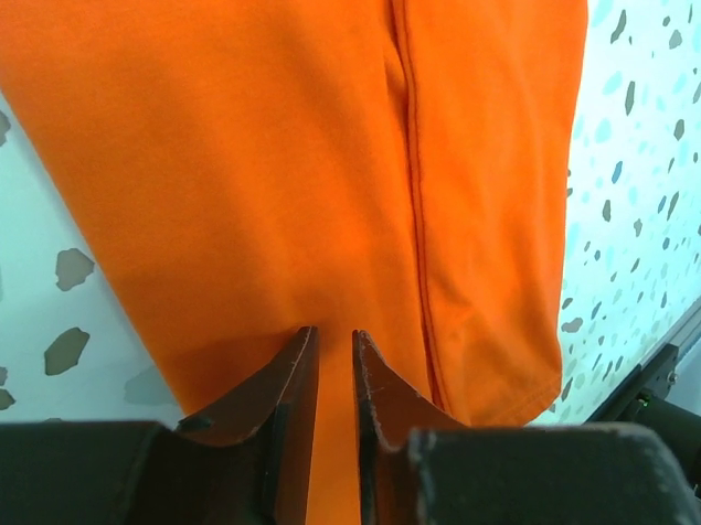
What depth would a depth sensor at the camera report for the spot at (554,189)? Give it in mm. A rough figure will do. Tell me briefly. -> Depth: 219 mm.
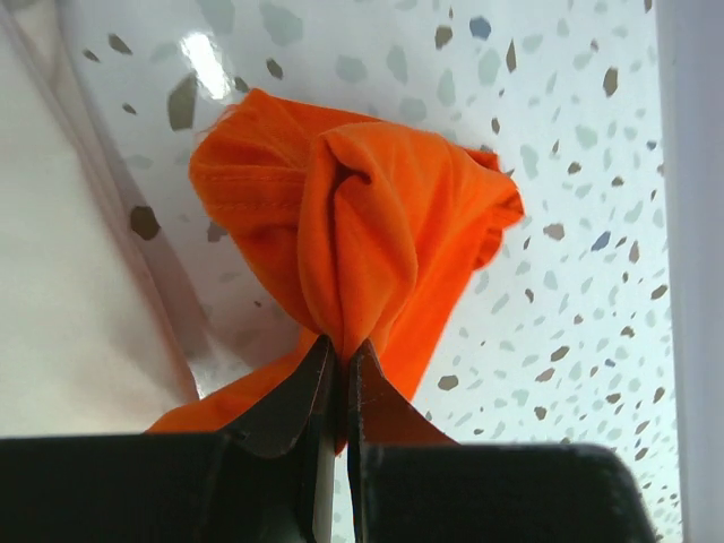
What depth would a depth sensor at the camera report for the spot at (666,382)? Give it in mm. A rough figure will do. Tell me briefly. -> Depth: 462 mm.
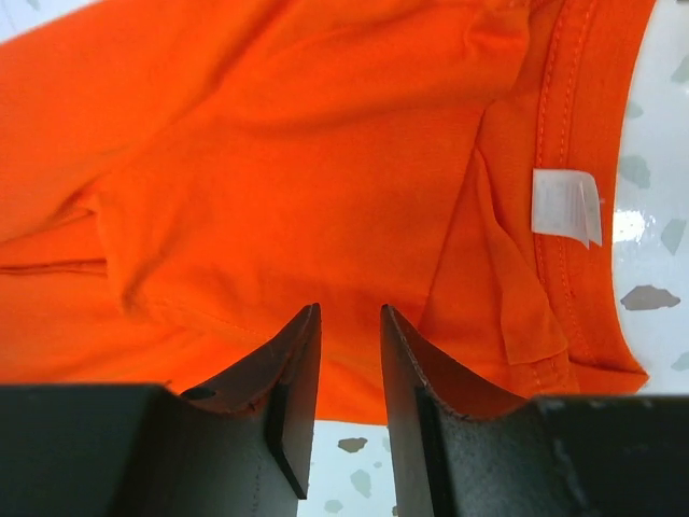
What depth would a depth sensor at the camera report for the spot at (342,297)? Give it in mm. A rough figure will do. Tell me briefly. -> Depth: 203 mm.
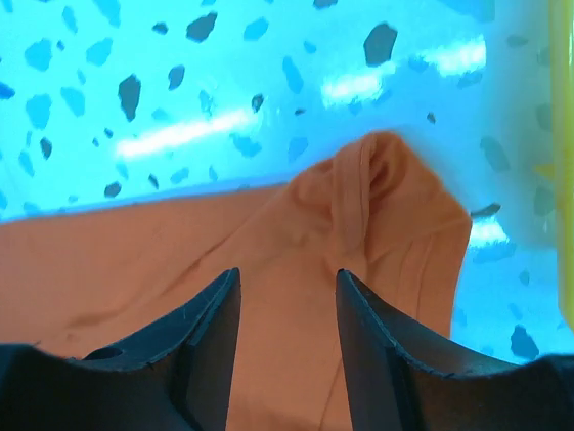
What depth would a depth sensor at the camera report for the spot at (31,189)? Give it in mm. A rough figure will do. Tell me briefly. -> Depth: 271 mm.
